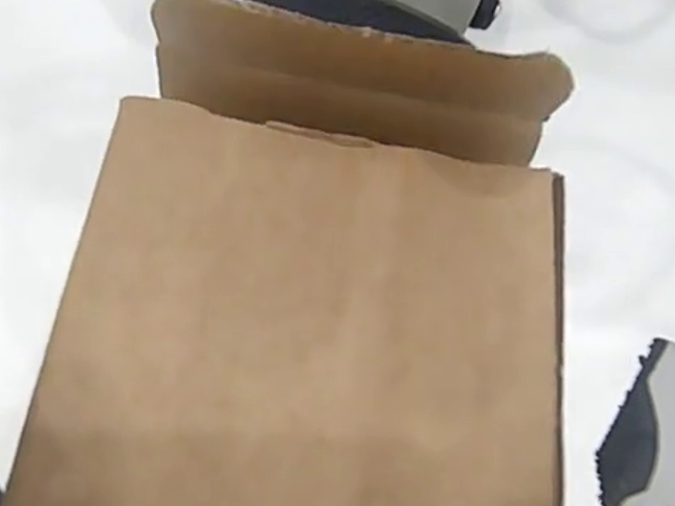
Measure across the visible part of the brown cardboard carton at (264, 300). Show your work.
Real size: about 8.3 cm
Edge pixels: (72, 268), (558, 349)
Apparent size = sqrt((558 - 72)^2 + (349 - 268)^2) = 493 px
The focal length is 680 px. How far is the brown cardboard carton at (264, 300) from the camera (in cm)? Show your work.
Distance = focal length * real size / apparent size = 680 * 8.3 / 493 = 11.4 cm
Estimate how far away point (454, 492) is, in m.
0.10
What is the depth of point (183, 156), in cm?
12.4
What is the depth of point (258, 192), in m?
0.12
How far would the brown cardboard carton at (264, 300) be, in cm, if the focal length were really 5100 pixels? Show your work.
Distance = focal length * real size / apparent size = 5100 * 8.3 / 493 = 85.9 cm
